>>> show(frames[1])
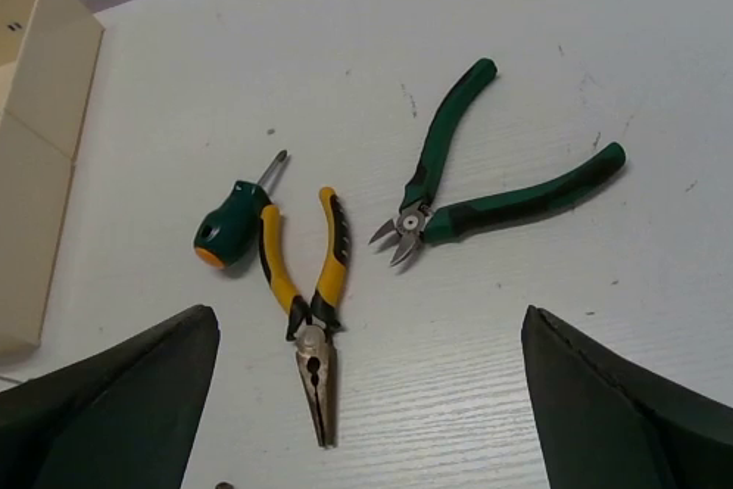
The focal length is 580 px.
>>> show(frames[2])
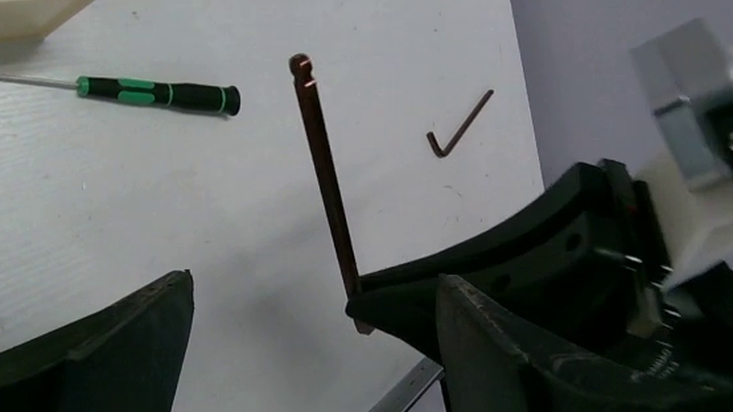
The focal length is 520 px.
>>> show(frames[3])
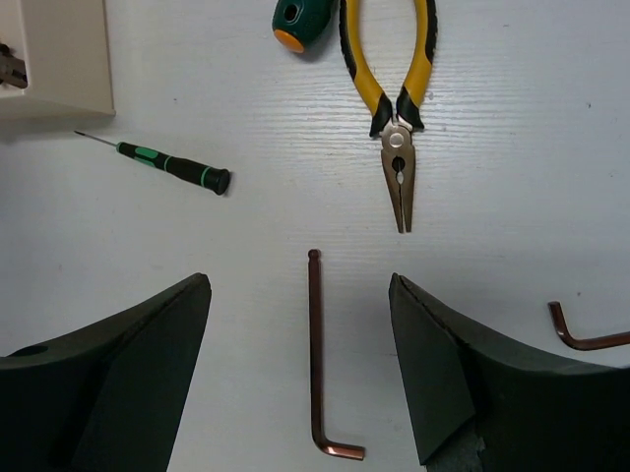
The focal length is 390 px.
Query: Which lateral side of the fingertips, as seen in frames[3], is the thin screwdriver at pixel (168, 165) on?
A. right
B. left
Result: B
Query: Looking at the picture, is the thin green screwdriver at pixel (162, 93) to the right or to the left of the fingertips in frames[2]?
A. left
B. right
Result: A
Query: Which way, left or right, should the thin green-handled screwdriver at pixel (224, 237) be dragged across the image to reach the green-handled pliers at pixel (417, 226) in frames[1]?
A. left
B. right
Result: B
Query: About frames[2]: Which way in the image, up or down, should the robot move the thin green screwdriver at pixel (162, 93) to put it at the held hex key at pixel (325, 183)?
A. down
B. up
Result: A
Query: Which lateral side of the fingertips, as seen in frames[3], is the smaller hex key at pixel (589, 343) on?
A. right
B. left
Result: A
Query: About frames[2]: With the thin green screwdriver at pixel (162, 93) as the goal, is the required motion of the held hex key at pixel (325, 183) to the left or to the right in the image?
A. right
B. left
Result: B
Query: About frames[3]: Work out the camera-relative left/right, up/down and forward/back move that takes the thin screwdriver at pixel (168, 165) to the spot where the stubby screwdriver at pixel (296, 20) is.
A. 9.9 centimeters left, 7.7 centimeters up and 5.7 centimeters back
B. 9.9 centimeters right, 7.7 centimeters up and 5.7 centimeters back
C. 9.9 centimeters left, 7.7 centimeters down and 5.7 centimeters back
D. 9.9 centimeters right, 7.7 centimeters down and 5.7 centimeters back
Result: B
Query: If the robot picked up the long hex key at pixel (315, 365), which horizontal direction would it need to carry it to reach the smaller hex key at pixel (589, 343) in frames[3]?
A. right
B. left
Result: A
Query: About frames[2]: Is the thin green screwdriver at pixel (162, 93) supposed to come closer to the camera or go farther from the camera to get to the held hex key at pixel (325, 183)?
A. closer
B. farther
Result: A
